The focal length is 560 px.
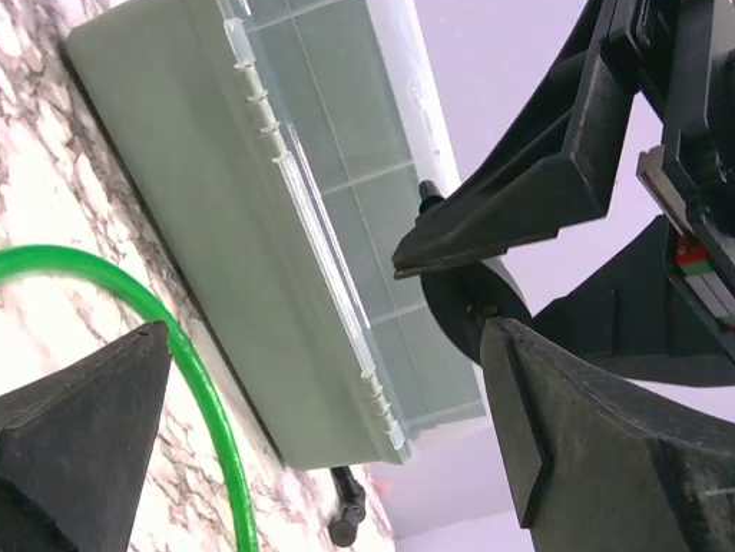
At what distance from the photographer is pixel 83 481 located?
9.9cm

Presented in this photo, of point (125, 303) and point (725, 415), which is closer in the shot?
point (125, 303)

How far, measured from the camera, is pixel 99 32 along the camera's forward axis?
32.7cm

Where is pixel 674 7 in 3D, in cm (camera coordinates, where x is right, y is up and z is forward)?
(9.6, 8.4, 17.4)

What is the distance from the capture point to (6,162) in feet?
0.863

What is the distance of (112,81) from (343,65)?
144 millimetres

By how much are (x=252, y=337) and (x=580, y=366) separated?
356mm

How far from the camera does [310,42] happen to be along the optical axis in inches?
13.15

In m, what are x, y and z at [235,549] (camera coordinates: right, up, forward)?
(-0.089, -0.185, 0.381)

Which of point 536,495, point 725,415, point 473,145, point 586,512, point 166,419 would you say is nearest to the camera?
point 586,512

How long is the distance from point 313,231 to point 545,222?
0.779 feet

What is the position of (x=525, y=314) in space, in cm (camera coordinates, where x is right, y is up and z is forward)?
(5.5, -1.4, 20.0)

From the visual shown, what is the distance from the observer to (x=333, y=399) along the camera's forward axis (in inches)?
18.18

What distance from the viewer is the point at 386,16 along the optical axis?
333 mm

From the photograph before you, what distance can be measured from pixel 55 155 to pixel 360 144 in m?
0.181

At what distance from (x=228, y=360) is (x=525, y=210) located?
0.356 m

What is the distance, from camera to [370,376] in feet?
1.424

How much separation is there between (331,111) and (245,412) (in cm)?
25.9

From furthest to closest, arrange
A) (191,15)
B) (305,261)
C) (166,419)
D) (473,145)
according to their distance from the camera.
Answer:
(473,145) → (305,261) → (166,419) → (191,15)

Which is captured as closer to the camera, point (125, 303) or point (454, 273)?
point (454, 273)

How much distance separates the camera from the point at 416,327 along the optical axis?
43.7 cm

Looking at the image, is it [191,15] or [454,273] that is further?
[191,15]

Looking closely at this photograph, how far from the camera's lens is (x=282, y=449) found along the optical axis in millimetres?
500
